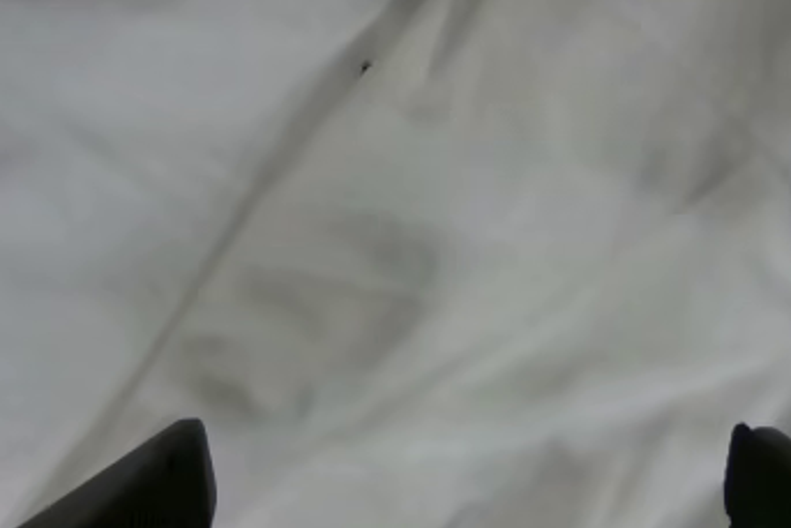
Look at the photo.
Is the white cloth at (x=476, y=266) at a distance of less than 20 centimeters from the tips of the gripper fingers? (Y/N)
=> Y
